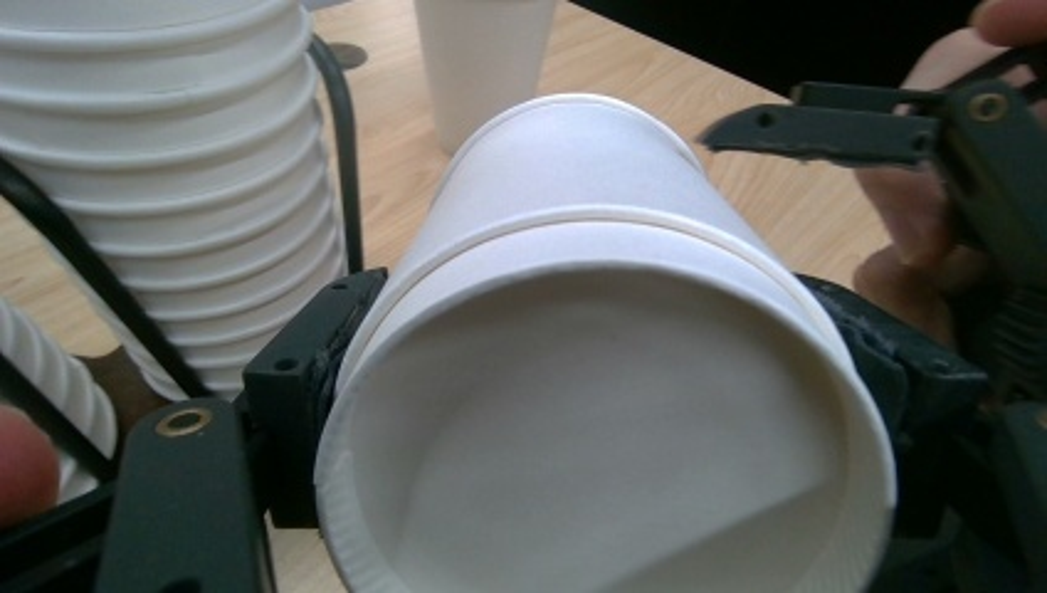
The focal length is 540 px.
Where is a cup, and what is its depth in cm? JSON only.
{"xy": [485, 35], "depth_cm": 28.0}
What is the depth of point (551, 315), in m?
0.067
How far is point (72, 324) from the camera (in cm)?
24.2
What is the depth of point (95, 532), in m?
0.066
